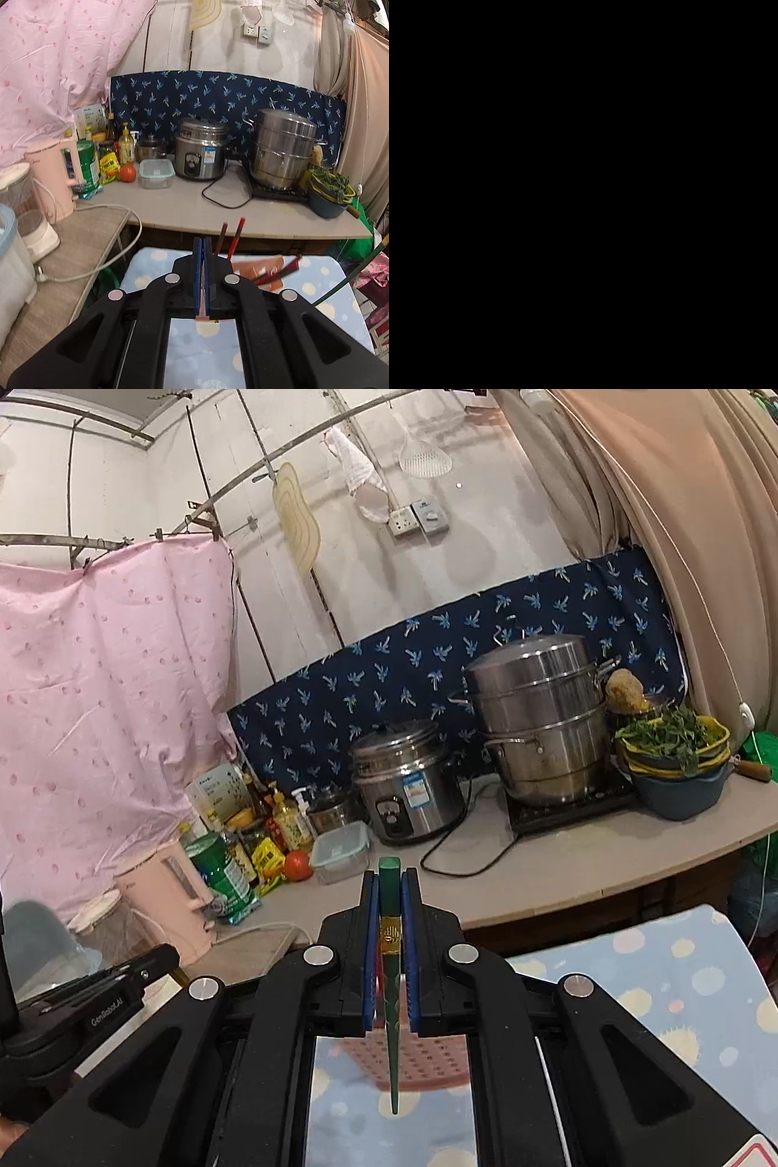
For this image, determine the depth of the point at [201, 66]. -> Its depth is about 35.3 in.
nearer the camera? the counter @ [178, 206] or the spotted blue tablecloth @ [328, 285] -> The spotted blue tablecloth, I think.
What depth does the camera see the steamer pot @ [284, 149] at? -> About 25.0 in.
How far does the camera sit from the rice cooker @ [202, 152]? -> Approximately 29.9 in.
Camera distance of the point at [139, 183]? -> 31.3 in.
